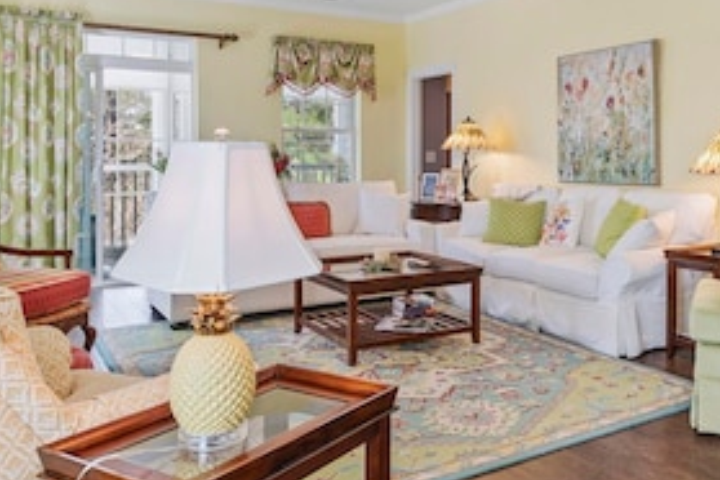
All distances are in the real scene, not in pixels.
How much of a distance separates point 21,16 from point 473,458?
17.1 feet

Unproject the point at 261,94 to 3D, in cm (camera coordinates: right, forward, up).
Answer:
(-87, 711, 138)

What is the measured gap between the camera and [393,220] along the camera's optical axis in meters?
6.13

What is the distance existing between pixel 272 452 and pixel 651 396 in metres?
2.48

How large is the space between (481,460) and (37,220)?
4.70 meters

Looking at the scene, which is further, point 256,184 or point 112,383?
point 112,383

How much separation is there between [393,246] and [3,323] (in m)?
4.16

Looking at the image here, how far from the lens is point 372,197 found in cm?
620

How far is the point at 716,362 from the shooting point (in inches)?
114

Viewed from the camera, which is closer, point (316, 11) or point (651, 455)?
point (651, 455)

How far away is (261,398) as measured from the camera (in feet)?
5.89

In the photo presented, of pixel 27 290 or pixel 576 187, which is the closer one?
pixel 27 290

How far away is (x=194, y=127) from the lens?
22.6 feet

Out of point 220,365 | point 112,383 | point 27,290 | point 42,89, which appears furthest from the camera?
point 42,89

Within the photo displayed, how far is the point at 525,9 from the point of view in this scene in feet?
19.6

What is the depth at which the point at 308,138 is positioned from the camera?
756 cm

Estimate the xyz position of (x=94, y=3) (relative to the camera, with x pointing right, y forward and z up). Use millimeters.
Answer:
(-2165, 6506, 1993)

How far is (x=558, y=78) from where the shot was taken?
564 centimetres

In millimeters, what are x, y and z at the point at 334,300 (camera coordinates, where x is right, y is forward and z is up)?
(-145, 5403, -404)

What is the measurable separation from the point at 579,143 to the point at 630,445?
3059 millimetres

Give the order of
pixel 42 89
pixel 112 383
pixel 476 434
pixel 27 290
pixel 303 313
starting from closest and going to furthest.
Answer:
pixel 112 383 → pixel 476 434 → pixel 27 290 → pixel 303 313 → pixel 42 89

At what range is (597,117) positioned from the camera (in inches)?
207

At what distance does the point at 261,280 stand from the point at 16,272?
10.6ft
